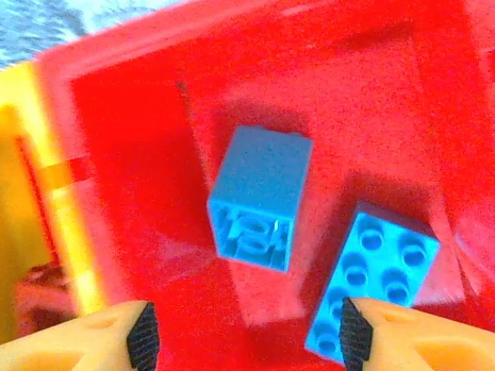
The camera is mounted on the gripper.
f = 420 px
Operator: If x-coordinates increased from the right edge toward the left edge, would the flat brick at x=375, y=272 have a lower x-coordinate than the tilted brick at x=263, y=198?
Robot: yes
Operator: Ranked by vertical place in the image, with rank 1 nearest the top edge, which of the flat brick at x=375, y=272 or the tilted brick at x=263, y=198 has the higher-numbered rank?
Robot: the flat brick
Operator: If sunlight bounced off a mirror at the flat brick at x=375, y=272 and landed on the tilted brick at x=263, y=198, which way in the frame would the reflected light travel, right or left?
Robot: left
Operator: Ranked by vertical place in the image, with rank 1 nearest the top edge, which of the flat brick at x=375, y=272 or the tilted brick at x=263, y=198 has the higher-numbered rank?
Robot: the flat brick
